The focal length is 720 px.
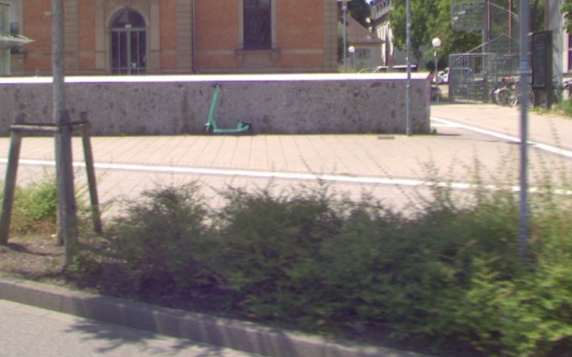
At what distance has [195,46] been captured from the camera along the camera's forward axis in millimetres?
34106

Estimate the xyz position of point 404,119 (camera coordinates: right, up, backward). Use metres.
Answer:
(2.61, 1.27, -16.14)

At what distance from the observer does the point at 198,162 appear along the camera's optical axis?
11.9m

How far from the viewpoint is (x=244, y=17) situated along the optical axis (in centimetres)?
3430

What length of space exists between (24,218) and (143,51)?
110 feet

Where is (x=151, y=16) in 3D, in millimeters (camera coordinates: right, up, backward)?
(-6351, 7330, -33061)

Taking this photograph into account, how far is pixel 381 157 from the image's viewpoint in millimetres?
12237

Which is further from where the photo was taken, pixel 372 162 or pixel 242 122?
pixel 242 122

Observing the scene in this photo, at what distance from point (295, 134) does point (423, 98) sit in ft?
9.63

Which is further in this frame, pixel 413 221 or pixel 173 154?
pixel 173 154

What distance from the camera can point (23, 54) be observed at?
3364cm

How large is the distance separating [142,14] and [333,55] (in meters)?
9.30

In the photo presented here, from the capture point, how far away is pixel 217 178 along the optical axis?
33.5 ft

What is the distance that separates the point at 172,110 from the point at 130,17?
24182 millimetres

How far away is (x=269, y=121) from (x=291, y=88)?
34.0 inches

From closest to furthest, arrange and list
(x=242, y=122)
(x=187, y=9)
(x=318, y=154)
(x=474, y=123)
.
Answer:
(x=318, y=154) → (x=242, y=122) → (x=474, y=123) → (x=187, y=9)

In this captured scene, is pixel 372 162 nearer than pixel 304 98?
Yes

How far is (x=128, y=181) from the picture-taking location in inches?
399

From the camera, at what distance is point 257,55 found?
34314 millimetres

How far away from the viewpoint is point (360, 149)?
1351cm

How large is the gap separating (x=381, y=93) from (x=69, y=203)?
36.5ft

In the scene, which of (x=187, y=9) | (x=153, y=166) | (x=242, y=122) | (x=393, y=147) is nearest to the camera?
(x=153, y=166)

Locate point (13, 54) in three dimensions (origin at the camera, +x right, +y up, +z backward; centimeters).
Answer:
(-1321, 572, -3355)
